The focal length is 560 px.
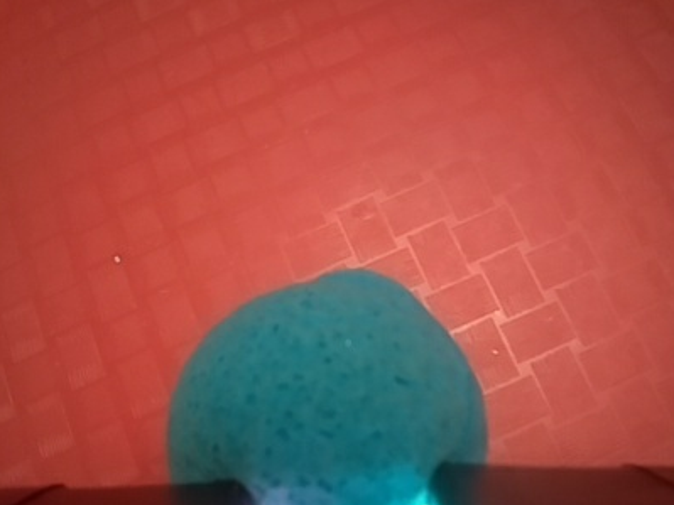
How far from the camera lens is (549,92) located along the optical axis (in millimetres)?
94

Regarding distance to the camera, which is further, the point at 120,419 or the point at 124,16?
the point at 124,16

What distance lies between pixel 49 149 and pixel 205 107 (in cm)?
2.9

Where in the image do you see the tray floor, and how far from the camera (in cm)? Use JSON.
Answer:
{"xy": [565, 124], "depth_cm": 9.2}

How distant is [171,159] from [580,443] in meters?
0.08

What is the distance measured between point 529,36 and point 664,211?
3.7 cm

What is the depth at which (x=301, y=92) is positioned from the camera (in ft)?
0.32

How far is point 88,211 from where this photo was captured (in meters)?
0.10

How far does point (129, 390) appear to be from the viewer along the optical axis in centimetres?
8.4

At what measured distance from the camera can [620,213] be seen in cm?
8.7

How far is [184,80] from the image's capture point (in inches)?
3.97

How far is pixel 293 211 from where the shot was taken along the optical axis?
91 mm

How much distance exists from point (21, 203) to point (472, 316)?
0.08m

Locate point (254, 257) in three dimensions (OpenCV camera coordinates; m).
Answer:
(-0.013, 0.001, 0.089)

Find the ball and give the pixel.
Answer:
(330, 387)

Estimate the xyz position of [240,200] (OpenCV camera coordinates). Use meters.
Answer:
(-0.016, -0.009, 0.093)

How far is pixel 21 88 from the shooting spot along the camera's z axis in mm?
104
